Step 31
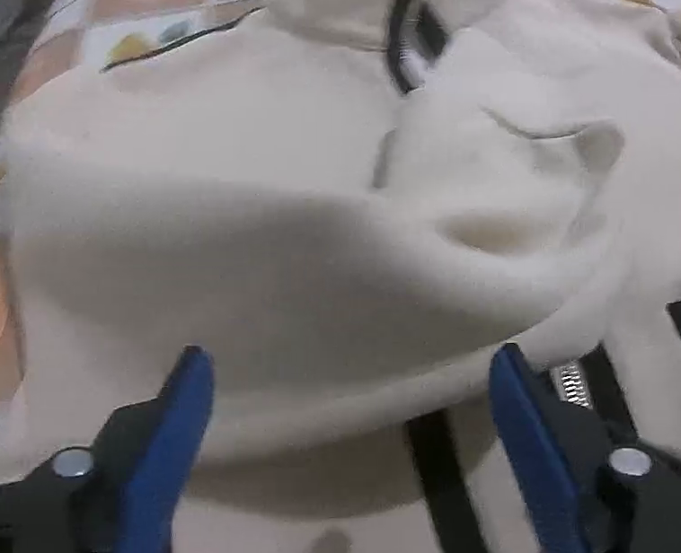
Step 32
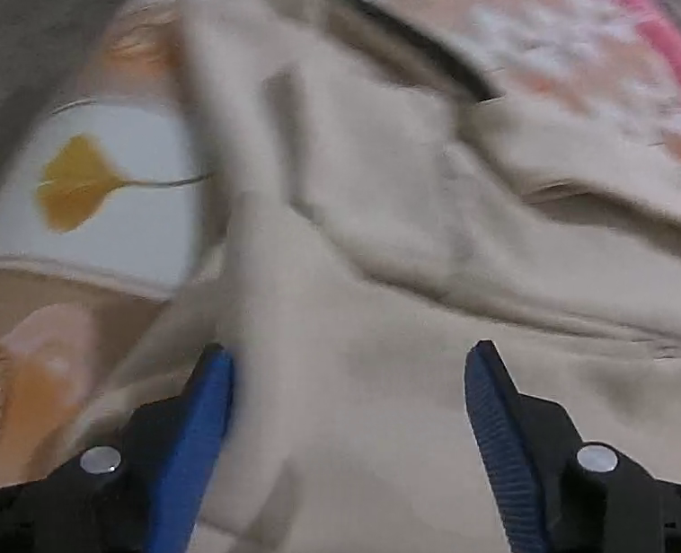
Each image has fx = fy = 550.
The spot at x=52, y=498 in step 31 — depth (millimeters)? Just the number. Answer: 67
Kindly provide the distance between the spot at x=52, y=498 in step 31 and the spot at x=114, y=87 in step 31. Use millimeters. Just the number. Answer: 297
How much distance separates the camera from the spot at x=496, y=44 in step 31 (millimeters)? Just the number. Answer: 298
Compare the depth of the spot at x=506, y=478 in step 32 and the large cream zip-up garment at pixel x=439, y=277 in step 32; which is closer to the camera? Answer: spot at x=506, y=478 in step 32
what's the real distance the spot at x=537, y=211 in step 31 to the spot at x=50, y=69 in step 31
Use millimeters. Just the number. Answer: 341
